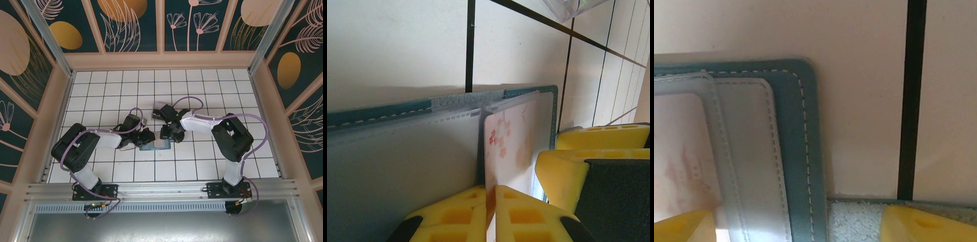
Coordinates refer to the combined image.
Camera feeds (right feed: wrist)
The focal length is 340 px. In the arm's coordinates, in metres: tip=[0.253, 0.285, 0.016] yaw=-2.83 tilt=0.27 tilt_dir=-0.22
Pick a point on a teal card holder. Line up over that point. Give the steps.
Teal card holder: at (803, 149)
Where the gripper would land: (801, 218)
Error right in the picture ≈ 0.001 m
Error up in the picture ≈ 0.023 m
Picture right, in the arm's axes = (cos(yaw), sin(yaw)) = (cos(-2.83), sin(-2.83)) = (-0.952, -0.307)
Picture up, in the arm's axes = (-sin(yaw), cos(yaw)) = (0.307, -0.952)
Move = error right * picture right + error up * picture up = 0.001 * (-0.952, -0.307) + 0.023 * (0.307, -0.952) = (0.006, -0.022) m
Target = tip + move = (0.253, 0.285) + (0.006, -0.022) = (0.259, 0.263) m
Length of the move = sqrt(0.006^2 + (-0.022)^2) = 0.023 m
Lined up before the move (within 0.02 m)? 0.023 >= 0.02, so no
